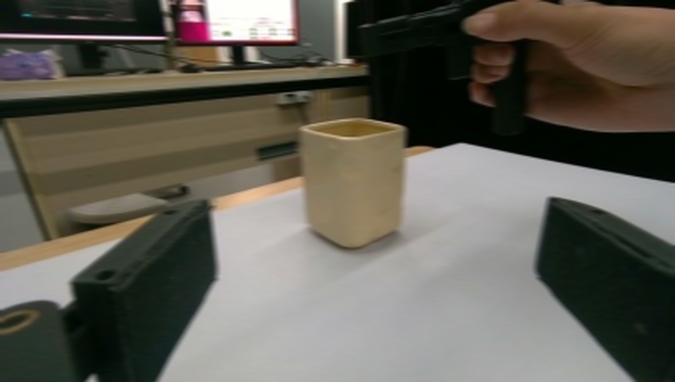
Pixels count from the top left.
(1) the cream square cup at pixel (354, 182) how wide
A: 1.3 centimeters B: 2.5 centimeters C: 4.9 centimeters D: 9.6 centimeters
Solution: D
